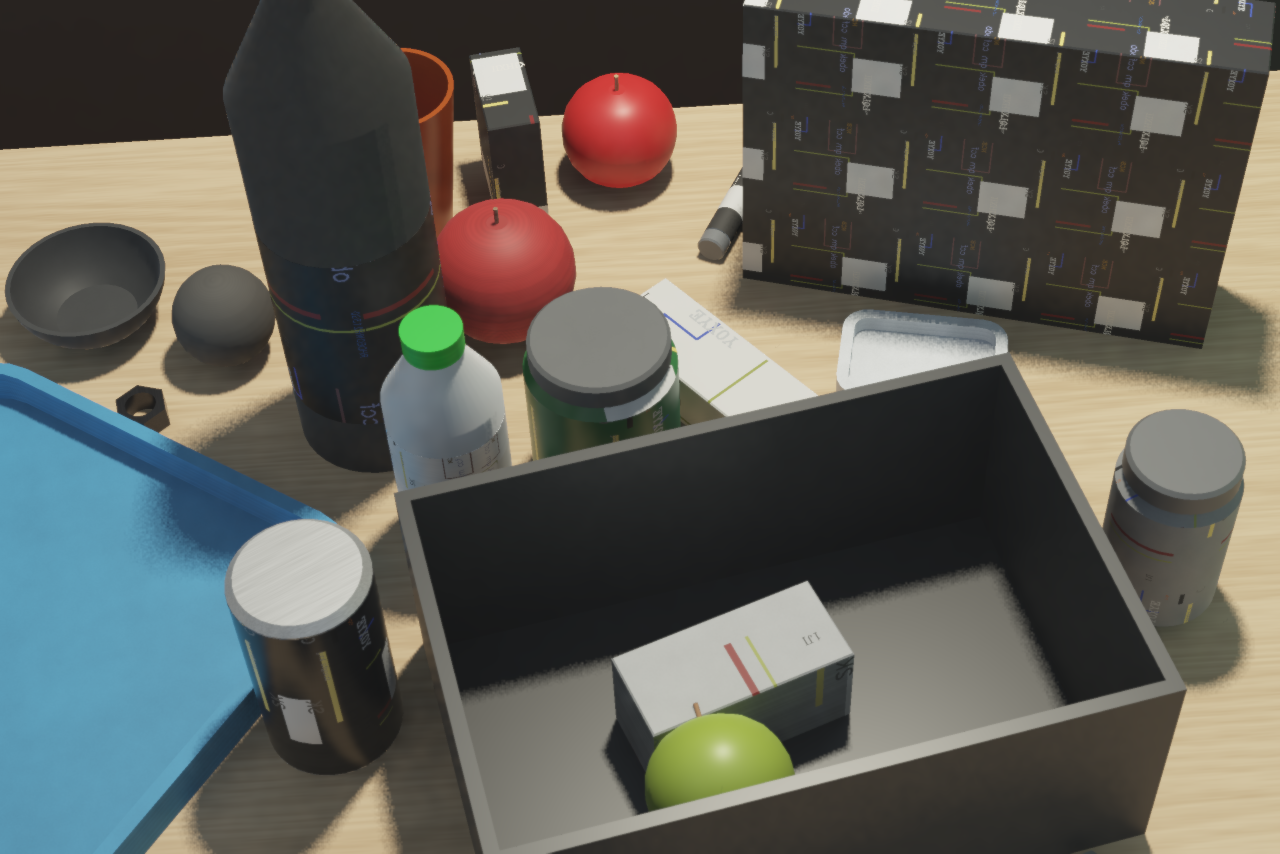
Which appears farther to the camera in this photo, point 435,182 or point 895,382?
point 435,182

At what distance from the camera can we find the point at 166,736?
102.3cm

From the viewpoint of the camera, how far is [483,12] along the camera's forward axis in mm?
1455

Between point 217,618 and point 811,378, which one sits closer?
point 217,618

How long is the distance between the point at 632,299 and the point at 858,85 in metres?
0.162

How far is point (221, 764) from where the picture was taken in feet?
3.330

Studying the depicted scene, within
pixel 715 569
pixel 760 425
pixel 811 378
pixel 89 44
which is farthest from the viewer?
pixel 89 44

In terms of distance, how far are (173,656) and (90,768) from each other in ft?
0.233

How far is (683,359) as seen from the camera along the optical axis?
3.699 feet

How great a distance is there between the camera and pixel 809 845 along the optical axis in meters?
0.896

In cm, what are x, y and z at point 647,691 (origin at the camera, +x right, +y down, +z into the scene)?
(0.3, 12.1, 96.9)

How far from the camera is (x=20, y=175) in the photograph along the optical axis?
1.294m

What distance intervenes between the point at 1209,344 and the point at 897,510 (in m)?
0.228

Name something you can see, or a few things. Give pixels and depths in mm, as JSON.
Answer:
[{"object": "box", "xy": [739, 672], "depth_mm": 974}, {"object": "bowl", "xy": [86, 285], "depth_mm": 1223}]

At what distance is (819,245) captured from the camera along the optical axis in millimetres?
1179

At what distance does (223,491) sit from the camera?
1.110 meters

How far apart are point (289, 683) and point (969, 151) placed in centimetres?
44.6

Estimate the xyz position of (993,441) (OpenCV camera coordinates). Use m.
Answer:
(0.175, 0.007, 1.043)
